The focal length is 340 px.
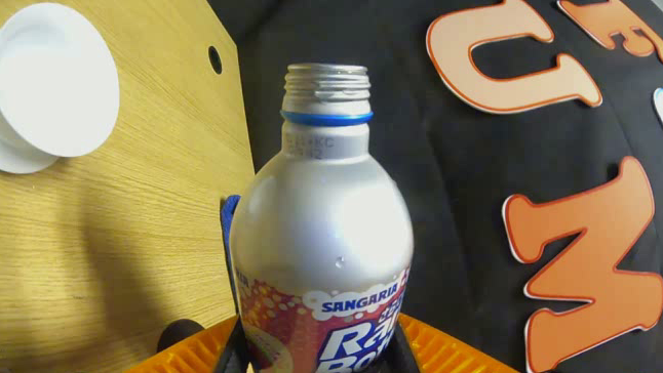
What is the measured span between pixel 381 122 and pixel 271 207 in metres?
0.455

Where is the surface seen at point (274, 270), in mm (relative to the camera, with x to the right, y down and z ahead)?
(-14, 24, 81)

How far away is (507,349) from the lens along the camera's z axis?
1.360ft

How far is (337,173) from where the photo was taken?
8.5 cm

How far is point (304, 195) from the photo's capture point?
82mm

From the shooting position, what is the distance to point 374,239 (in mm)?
83

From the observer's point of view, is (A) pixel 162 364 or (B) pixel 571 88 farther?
(B) pixel 571 88

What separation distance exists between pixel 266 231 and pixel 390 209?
34mm

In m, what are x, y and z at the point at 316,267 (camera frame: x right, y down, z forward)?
(-0.003, 0.023, 0.078)

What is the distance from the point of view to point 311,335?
3.45 inches

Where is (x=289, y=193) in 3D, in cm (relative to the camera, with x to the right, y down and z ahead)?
(-1.1, 0.2, 8.4)

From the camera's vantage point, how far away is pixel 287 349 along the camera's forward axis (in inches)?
3.63

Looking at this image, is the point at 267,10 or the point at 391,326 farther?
the point at 267,10

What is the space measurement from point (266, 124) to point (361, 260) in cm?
48.7

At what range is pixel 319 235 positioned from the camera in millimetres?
79

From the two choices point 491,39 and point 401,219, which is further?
point 491,39

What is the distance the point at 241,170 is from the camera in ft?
1.513

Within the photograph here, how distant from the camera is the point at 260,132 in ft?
1.752

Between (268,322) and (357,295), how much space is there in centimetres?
3.0
